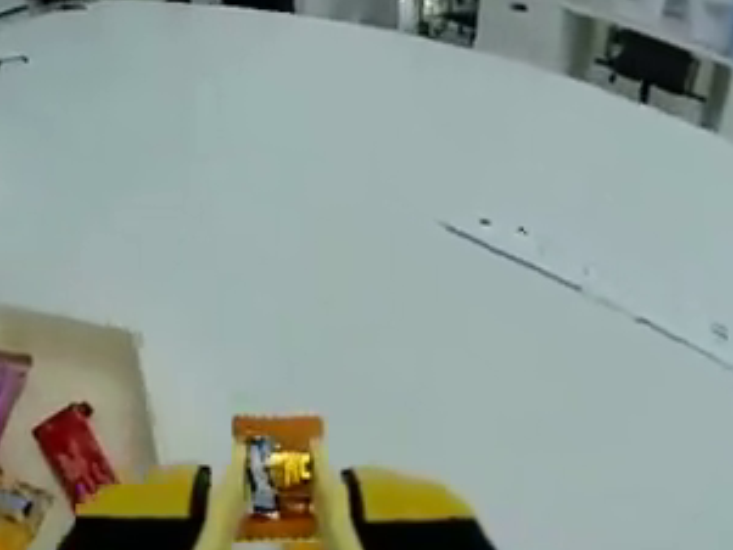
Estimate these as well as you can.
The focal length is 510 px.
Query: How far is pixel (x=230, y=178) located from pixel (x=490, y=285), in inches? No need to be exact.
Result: About 10in.
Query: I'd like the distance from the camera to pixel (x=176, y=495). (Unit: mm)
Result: About 85mm.
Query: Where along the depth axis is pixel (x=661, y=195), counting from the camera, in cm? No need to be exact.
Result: About 52cm.
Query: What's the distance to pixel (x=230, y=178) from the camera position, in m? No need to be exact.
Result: About 0.48m.
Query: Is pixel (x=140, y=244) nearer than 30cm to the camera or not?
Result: Nope.
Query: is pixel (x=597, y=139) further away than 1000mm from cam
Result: Nope.
